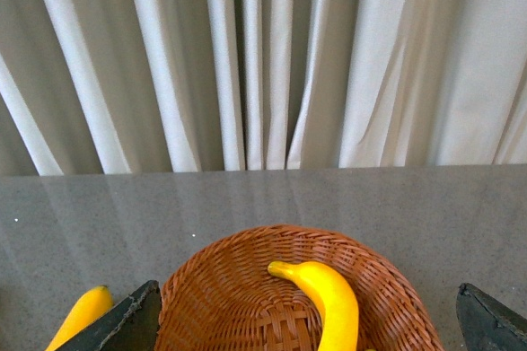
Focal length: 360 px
1. How far is the curved banana at x=96, y=302 displaced vertically from the end effector's aim, in the end effector frame? No need to be exact.
Down: 19 cm
2. what's the forward distance to the curved banana at x=96, y=302 from the fingertips along the tool axis
No need to be exact.
Approx. 19 cm
3. If you want to line up with the curved banana at x=96, y=302, is it a left or a right move?
Left
